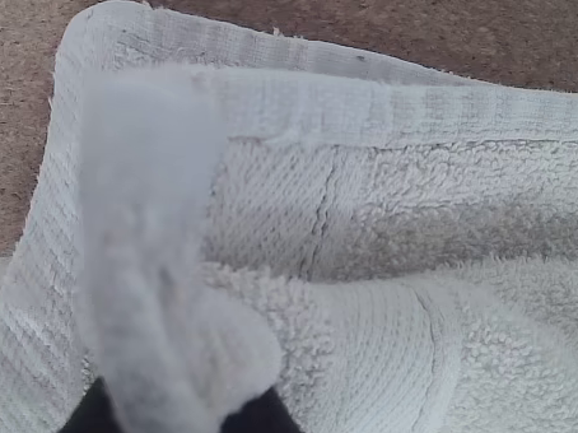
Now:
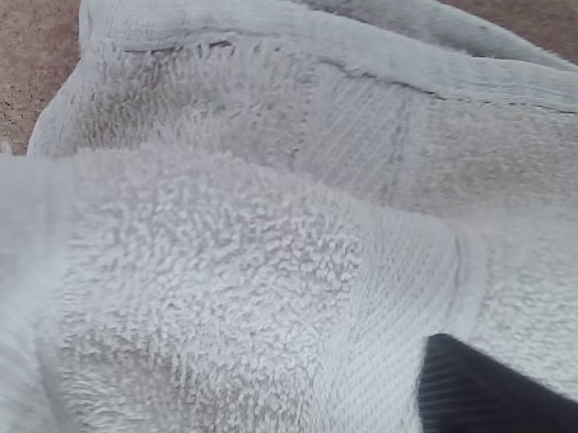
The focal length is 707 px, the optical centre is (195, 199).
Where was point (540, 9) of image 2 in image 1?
[396, 38]
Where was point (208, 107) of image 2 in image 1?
moved
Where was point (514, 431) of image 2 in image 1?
on the gripper
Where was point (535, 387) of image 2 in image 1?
on the gripper
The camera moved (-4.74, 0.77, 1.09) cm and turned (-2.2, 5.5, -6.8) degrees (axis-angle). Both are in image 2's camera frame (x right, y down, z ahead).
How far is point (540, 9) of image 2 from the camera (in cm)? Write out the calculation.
In image 1: (396, 38)
Lens distortion: too large to triangulate
Estimated depth ≈ 14.5 cm
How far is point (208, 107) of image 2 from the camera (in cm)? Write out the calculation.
In image 1: it moved, so can't triangulate
Estimated depth ≈ 12.8 cm
